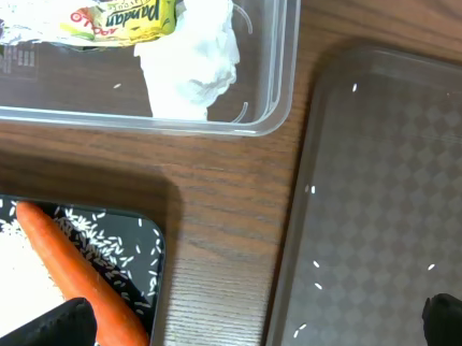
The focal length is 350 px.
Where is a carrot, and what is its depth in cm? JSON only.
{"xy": [120, 336], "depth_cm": 24.6}
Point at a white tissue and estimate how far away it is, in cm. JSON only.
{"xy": [189, 60], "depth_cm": 24.7}
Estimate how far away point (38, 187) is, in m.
0.26
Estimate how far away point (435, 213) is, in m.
0.29
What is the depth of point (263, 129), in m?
0.28
